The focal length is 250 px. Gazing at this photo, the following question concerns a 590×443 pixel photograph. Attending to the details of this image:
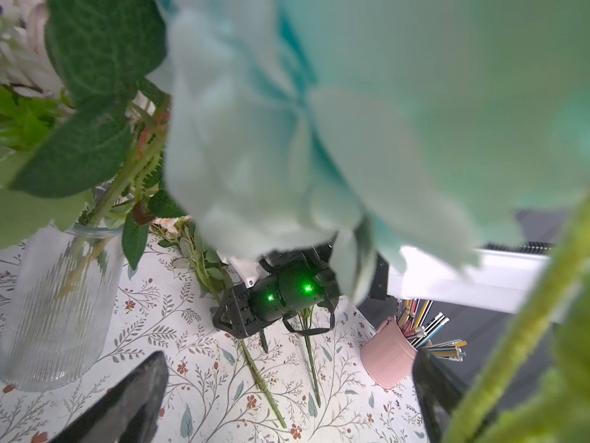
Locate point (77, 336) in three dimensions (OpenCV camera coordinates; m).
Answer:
(-0.211, 0.104, 0.236)

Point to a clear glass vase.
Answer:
(56, 303)

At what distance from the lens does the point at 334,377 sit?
1.526 ft

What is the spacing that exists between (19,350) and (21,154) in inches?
8.67

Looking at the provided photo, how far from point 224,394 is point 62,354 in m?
0.193

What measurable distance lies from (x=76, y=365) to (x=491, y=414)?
351 mm

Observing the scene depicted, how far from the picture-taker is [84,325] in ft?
0.772

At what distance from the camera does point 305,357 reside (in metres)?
0.460

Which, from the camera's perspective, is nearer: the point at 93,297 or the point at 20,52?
the point at 20,52

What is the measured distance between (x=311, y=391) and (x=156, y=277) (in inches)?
12.36

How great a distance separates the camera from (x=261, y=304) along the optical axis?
338 millimetres

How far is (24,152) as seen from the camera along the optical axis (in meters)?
0.109

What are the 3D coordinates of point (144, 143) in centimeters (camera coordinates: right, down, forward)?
(-7.5, -3.7, 12.2)

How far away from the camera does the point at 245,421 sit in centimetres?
32.8

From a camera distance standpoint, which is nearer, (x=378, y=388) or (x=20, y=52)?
(x=20, y=52)

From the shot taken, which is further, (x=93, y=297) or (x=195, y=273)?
(x=195, y=273)

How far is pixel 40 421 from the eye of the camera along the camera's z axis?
0.227 meters

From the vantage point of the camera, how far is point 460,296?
0.855 ft
